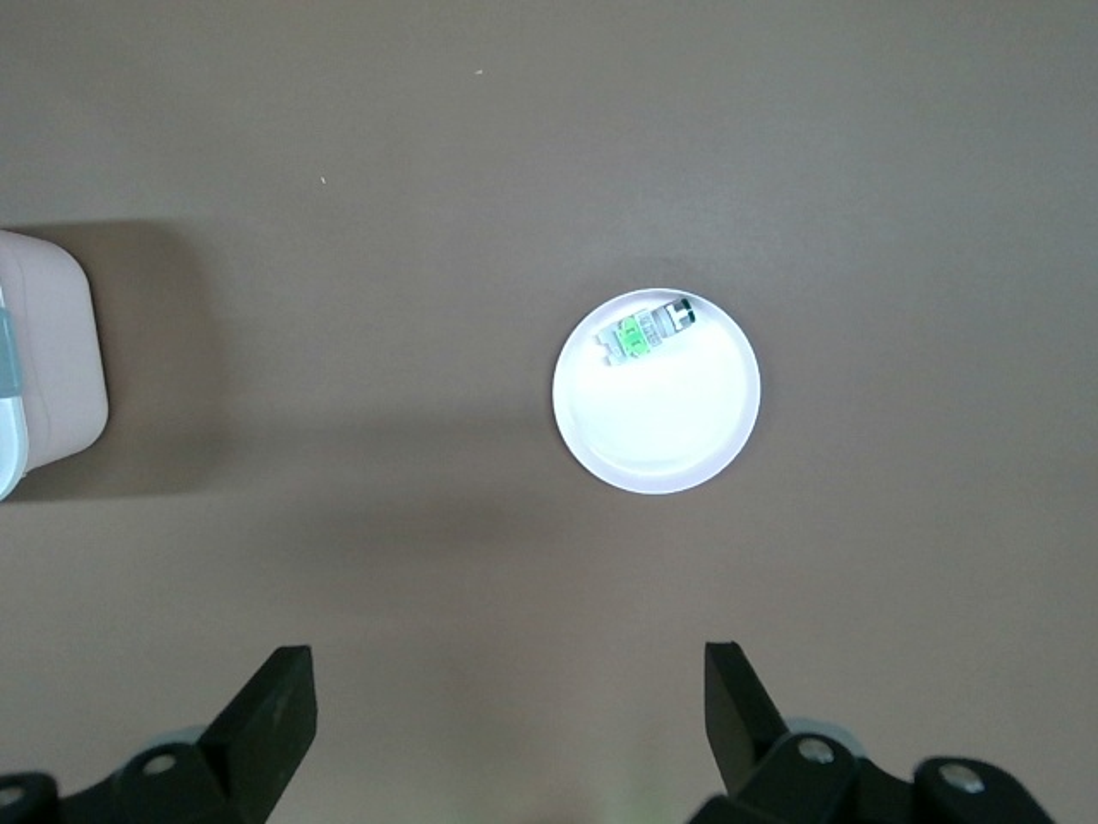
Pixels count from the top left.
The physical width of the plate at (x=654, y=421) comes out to 18.4cm.
